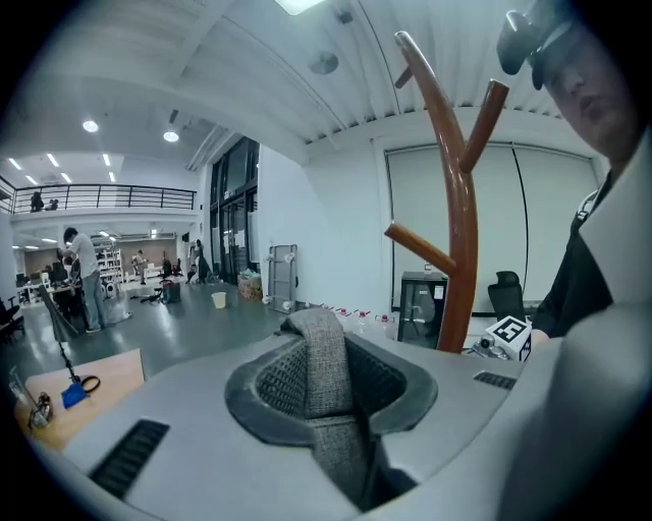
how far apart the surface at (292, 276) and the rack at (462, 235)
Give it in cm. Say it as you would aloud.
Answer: two hundred forty centimetres
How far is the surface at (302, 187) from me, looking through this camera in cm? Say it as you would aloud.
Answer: two hundred twenty-eight centimetres
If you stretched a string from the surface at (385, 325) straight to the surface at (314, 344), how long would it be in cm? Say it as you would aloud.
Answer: one hundred eighty-six centimetres
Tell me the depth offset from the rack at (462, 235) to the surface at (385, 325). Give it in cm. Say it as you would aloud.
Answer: one hundred fifty-three centimetres
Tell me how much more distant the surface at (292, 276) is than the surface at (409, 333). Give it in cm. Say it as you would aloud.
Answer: one hundred twenty centimetres
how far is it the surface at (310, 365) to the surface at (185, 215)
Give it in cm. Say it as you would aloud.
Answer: six hundred forty-seven centimetres
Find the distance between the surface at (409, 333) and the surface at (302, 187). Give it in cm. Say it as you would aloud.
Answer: two hundred thirty-seven centimetres
